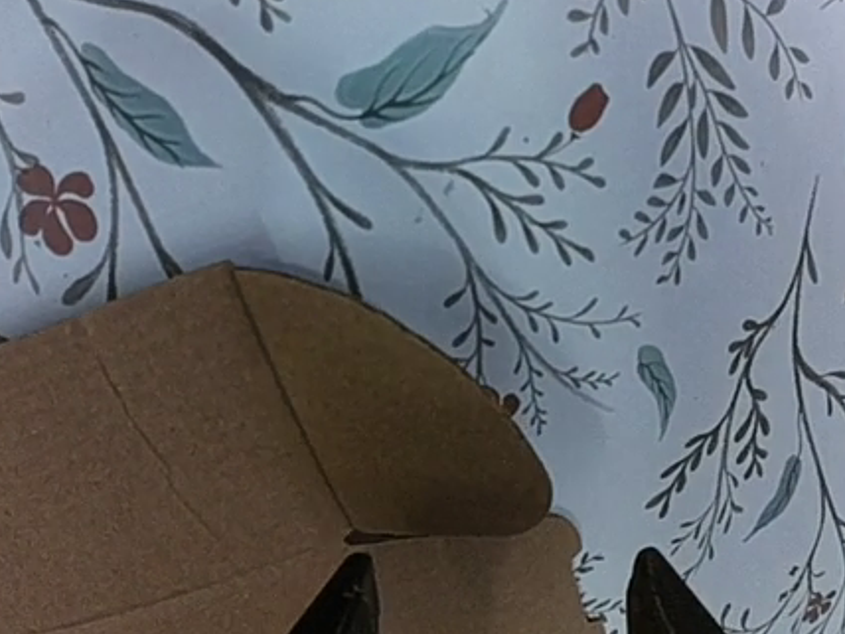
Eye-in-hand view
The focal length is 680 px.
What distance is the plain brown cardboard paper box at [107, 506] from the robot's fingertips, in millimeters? 70 mm
